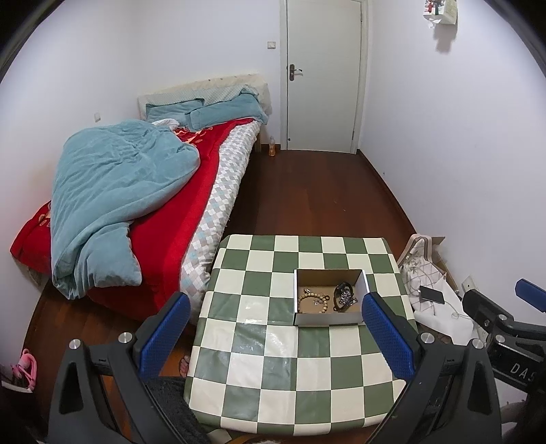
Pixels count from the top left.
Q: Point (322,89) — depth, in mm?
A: 1829 mm
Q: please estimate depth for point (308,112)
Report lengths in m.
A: 2.040 m
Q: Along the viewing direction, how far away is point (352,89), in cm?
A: 179.0 cm
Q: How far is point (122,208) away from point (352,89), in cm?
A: 235.4 cm
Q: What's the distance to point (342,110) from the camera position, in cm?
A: 197.6 cm
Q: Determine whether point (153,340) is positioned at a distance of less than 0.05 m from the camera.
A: no
